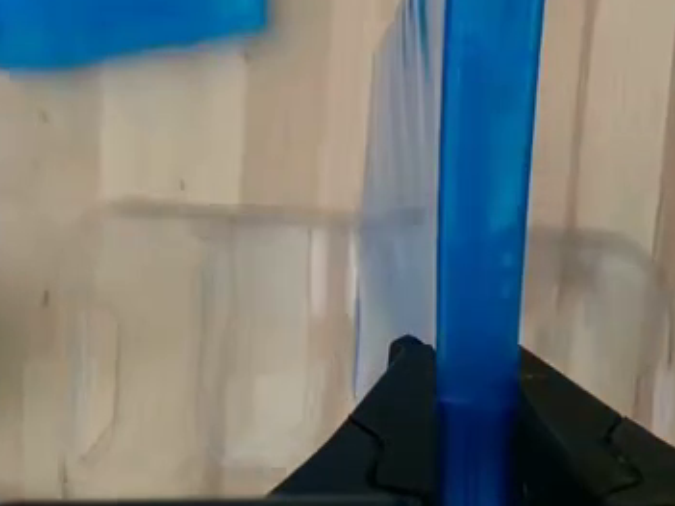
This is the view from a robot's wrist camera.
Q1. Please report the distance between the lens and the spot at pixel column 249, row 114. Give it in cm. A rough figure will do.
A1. Around 39 cm

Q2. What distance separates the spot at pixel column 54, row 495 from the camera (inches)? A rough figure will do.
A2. Around 17 in

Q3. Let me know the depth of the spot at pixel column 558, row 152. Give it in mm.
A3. Around 344 mm

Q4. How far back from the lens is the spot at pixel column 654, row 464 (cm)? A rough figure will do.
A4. Around 6 cm

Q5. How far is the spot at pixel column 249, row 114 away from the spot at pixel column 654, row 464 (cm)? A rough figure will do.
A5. Around 35 cm

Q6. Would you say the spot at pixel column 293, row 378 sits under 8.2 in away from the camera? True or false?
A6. False

